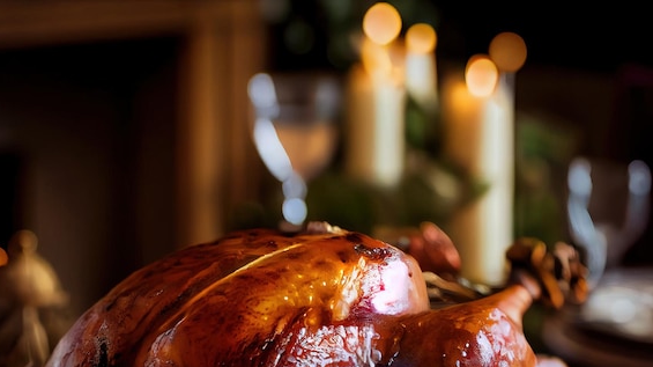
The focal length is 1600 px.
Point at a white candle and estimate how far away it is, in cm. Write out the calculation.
Pixel: (485, 167)
Endpoints: (474, 58), (490, 285)
Size in pixels = sqrt((490 - 474)^2 + (285 - 58)^2) = 228 px
Actual size: about 24.1 cm
Depth = focal length * actual size / size in pixels = 1600 * 24.1 / 228 = 169.1 cm
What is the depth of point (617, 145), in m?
1.728
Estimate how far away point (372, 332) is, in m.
0.873
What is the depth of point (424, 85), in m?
1.985
